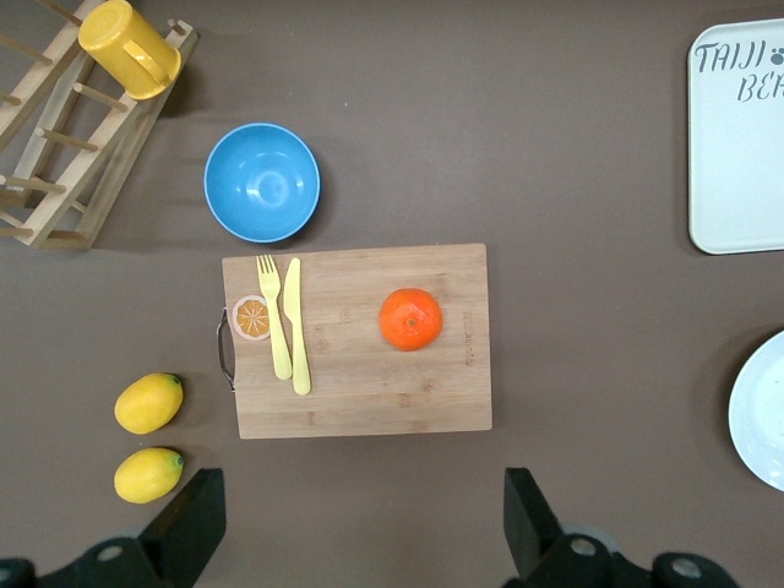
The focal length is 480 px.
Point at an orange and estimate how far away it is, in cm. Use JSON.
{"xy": [409, 315], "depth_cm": 53.4}
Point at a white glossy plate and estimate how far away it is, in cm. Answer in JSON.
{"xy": [757, 391], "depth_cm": 58.7}
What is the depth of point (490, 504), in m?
0.627
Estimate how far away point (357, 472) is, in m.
0.630
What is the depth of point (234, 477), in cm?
63.8
